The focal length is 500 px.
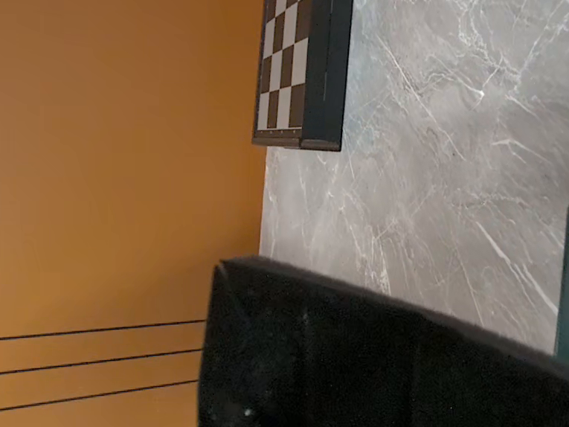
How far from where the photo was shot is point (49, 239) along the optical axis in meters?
0.674

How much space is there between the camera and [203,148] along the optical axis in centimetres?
70.6

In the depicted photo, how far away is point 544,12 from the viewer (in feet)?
0.683

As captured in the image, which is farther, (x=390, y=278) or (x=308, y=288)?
(x=390, y=278)

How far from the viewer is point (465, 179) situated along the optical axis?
0.266 m

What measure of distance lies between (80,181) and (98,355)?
194mm

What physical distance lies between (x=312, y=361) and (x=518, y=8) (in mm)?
210

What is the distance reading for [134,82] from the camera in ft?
2.221

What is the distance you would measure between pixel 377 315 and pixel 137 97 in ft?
2.095

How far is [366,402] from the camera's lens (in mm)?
91

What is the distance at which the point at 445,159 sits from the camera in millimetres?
287

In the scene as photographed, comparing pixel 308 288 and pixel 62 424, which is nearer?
pixel 308 288

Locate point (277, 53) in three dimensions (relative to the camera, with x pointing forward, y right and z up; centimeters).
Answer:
(50.4, -0.3, 14.8)

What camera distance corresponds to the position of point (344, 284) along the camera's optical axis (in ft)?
0.321

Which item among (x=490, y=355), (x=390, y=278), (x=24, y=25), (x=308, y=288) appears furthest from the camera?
(x=24, y=25)

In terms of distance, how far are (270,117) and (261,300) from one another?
426 mm

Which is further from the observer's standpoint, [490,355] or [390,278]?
[390,278]

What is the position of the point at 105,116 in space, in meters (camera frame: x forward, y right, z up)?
(0.673, -0.198, 0.112)

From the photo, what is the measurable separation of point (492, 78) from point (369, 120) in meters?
0.149

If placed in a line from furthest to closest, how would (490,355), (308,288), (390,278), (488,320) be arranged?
1. (390,278)
2. (488,320)
3. (308,288)
4. (490,355)

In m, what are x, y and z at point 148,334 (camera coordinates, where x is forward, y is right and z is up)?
(0.714, -0.152, -0.135)

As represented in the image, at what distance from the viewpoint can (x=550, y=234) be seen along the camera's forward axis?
0.205 meters

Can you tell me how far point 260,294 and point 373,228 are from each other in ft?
0.929
